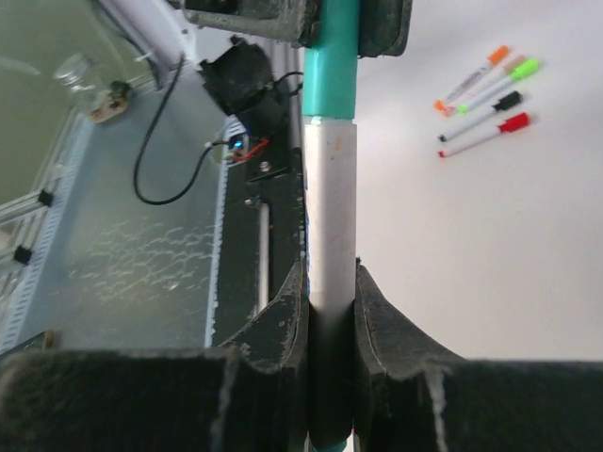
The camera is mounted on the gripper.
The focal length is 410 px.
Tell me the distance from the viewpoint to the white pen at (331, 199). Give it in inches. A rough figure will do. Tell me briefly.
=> That's 4 in.
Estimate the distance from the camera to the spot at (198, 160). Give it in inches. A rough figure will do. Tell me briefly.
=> Its depth is about 26 in.
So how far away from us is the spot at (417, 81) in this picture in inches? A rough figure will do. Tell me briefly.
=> 21 in from the camera.
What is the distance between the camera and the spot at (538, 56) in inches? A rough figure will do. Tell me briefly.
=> Its depth is about 19 in.
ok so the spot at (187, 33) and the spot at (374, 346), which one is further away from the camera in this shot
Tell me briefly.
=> The farther one is the spot at (187, 33).
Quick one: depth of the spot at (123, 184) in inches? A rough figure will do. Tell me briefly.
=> Looks like 28 in.
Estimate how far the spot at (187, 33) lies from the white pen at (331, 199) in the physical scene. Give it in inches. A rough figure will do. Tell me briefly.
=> approx 18 in
